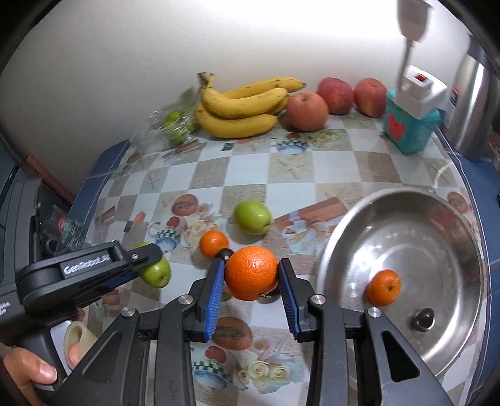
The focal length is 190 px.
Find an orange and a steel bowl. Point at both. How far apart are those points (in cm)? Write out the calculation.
Orange: at (250, 274), depth ≈ 11.6 cm
Steel bowl: at (408, 231), depth ≈ 17.9 cm
Difference in the image plane ≈ 20.1 cm
Depth difference = 17.9 − 11.6 = 6.3 cm
Total distance = √(difference in the image plane² + depth difference²) = √(20.1² + 6.3²) = 21.1 cm
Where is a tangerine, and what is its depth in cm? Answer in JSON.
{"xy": [384, 288], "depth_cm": 14.2}
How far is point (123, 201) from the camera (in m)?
0.36
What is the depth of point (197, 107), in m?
0.34
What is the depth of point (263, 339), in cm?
17.8
